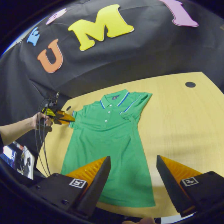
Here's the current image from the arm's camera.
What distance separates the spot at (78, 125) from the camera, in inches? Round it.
Roughly 21 in from the viewpoint.
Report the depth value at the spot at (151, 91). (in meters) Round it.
I'd say 0.45 m.
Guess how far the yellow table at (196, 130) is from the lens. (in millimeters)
215 mm or so.
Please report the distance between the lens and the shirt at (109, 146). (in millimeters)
It's about 332 mm away.
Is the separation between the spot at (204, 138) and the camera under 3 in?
Nope
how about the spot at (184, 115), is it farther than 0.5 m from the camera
Nope
